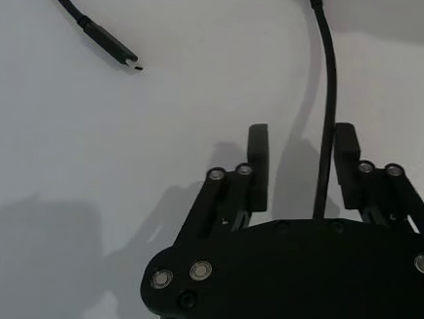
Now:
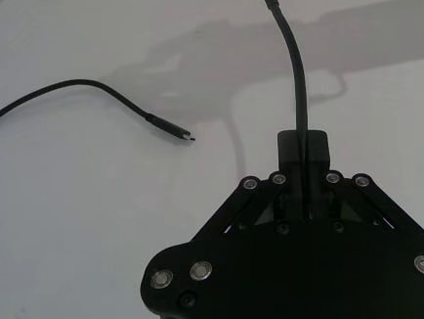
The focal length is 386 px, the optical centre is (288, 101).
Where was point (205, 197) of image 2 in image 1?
[138, 156]
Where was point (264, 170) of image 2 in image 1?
[226, 138]
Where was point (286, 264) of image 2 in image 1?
on the gripper
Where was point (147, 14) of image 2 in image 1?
out of view
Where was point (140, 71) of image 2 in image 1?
out of view
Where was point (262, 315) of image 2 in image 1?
on the gripper
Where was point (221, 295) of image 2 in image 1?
on the gripper
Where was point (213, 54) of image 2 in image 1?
out of view
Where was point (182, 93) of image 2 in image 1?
out of view
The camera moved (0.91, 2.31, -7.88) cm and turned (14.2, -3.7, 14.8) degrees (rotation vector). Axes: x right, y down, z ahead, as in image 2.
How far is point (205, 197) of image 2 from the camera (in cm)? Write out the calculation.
In image 1: (138, 156)
Lens distortion: small
Corrected for the turn = (138, 156) rotated by (-14.2, 3.7, -14.8) degrees = (188, 293)
Shift in y = 293 − 197 = 96 px
Pixels from centre = 293 − 101 = 192 px
Depth = (focal length × move down − pixels from centre × move ahead) / shift = (386 × 2.31 − 192 × (-7.88)) / 96 = (891.66 − (-1512.96)) / 96 = 2404.62 / 96 = 25.0 cm
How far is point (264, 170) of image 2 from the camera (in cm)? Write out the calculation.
In image 1: (226, 138)
Lens distortion: small
Corrected for the turn = (226, 138) rotated by (-14.2, 3.7, -14.8) degrees = (273, 250)
Shift in y = 250 − 170 = 80 px
Pixels from centre = 250 − 101 = 149 px
Depth = (focal length × move down − pixels from centre × move ahead) / shift = (386 × 2.31 − 149 × (-7.88)) / 80 = (891.66 − (-1174.12)) / 80 = 2065.78 / 80 = 25.8 cm
